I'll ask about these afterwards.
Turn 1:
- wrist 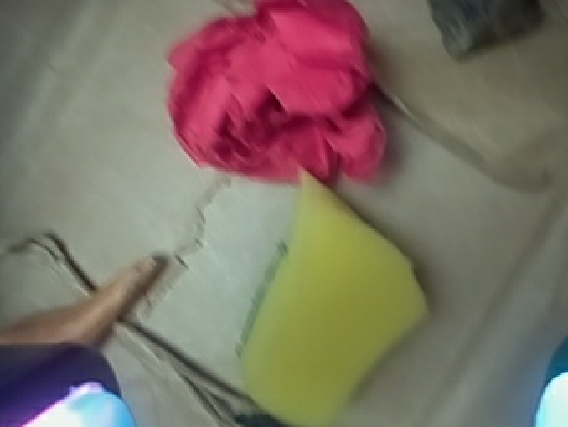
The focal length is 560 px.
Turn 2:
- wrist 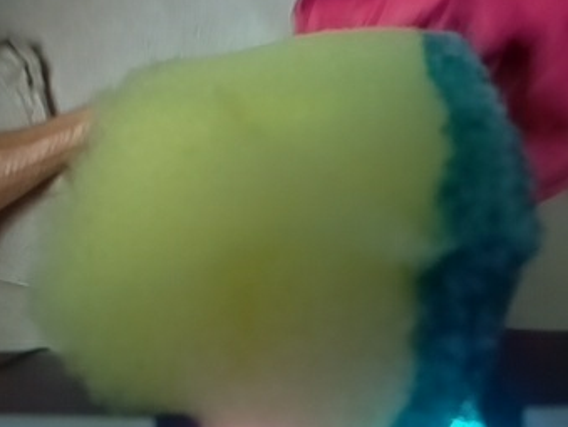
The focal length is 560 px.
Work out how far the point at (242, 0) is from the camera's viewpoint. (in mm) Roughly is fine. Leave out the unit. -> 124
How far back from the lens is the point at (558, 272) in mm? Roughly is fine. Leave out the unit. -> 131
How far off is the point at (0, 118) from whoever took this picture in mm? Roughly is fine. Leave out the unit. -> 126
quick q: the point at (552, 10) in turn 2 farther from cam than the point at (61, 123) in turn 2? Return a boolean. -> False
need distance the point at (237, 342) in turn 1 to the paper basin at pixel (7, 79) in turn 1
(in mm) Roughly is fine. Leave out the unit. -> 118
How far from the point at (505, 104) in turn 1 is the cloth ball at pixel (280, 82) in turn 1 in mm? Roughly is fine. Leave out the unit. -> 77
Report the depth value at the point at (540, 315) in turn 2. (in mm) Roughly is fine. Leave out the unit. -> 133
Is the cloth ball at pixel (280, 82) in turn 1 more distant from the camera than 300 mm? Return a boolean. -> False
